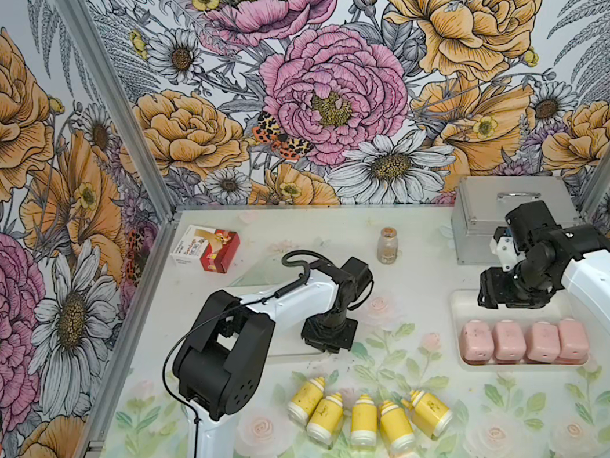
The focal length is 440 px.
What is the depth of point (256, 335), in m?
0.52
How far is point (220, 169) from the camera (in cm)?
117.4
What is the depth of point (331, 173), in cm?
119.0
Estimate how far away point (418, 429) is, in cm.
85.4
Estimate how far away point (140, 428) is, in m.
0.86
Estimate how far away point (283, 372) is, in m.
0.93
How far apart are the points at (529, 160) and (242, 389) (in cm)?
95.1
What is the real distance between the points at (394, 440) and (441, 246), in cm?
54.7
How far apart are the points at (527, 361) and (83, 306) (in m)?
0.92
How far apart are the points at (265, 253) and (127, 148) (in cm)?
41.4
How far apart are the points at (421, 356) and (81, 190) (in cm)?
78.5
